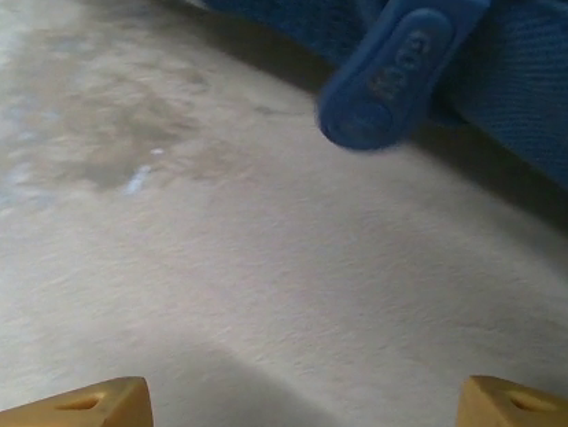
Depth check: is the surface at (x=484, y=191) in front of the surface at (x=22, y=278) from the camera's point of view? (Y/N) N.
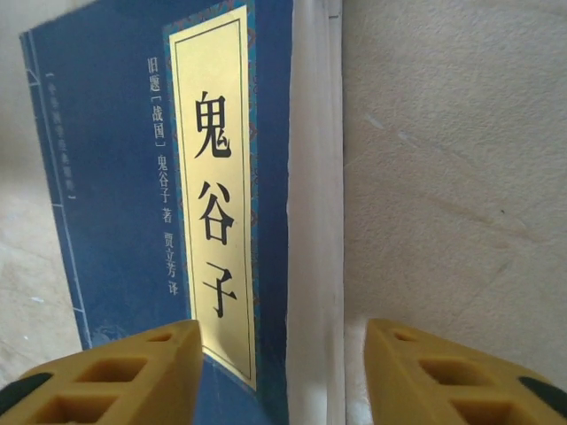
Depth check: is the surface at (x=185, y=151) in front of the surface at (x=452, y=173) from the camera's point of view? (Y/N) N.
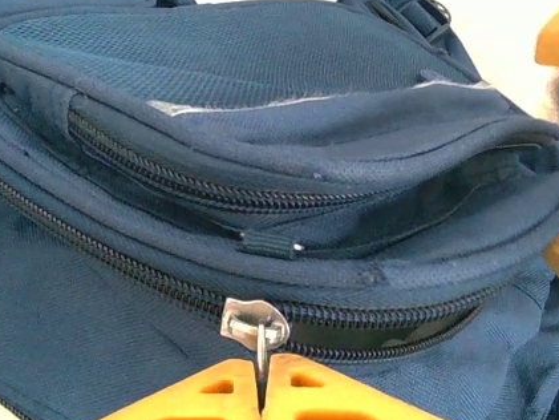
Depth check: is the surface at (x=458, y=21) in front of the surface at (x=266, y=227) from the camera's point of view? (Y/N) N.
